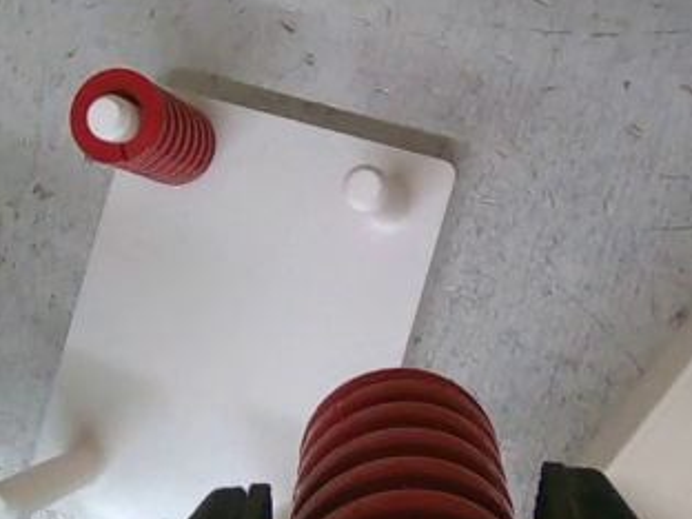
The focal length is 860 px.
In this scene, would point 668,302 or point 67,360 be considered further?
point 67,360

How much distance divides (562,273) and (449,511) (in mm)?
224

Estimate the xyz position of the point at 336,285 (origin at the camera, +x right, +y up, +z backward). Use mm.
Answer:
(-3, -9, -311)

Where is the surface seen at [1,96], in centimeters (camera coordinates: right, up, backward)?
(-13.2, 6.3, -33.3)

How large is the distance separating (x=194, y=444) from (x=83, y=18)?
0.165 m

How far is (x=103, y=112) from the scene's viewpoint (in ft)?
0.829

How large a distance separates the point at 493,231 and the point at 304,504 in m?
0.220

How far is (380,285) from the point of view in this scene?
1.015 feet

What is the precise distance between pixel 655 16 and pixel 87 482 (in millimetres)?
257

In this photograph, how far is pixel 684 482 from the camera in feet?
0.970

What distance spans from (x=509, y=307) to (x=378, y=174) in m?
0.067

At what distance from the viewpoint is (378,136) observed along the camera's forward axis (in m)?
0.313

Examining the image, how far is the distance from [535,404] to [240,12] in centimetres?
18.0

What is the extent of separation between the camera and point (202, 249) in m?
0.318

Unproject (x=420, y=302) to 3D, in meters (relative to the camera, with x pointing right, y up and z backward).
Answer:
(0.027, -0.015, -0.310)

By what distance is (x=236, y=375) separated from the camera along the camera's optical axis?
0.312m

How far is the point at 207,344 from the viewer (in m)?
0.314

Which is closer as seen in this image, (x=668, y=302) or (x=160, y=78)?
(x=668, y=302)

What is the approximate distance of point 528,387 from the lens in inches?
11.98

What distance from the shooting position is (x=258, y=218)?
31.6 centimetres
